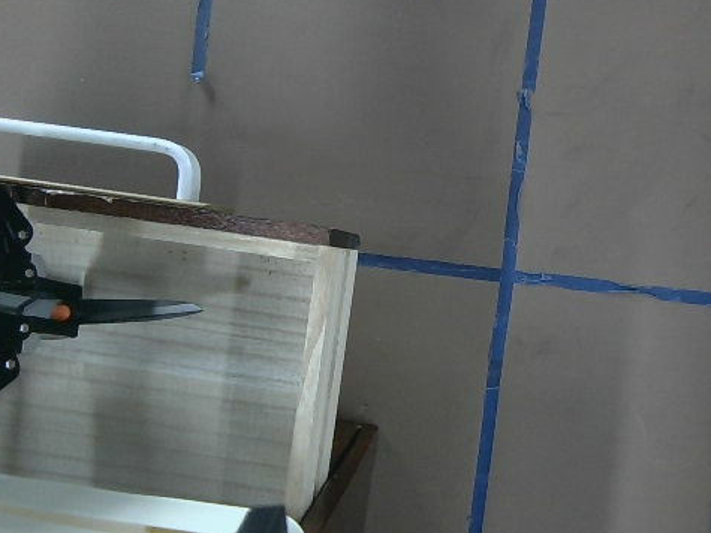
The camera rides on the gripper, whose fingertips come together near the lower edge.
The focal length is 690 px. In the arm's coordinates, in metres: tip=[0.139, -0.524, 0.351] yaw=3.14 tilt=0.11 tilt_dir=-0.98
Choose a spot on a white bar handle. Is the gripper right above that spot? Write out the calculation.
White bar handle: pixel (189, 168)
Spot straight below the gripper: (491, 344)
Error right in the image ≈ -0.156 m
Error up in the image ≈ 0.113 m
Image right, in the arm's axes = (cos(yaw), sin(yaw)) = (cos(3.14), sin(3.14)) = (-1.000, 0.002)
Image up, in the arm's axes = (-sin(yaw), cos(yaw)) = (-0.002, -1.000)
Move = error right * image right + error up * image up = -0.156 * (-1.000, 0.002) + 0.113 * (-0.002, -1.000) = (0.156, -0.113) m
Target = tip + move = (0.139, -0.524) + (0.156, -0.113) = (0.295, -0.637) m
Length of the move = sqrt(0.156^2 + (-0.113)^2) = 0.193 m
Lined up (within 0.02 m)? 0.193 >= 0.02, so no
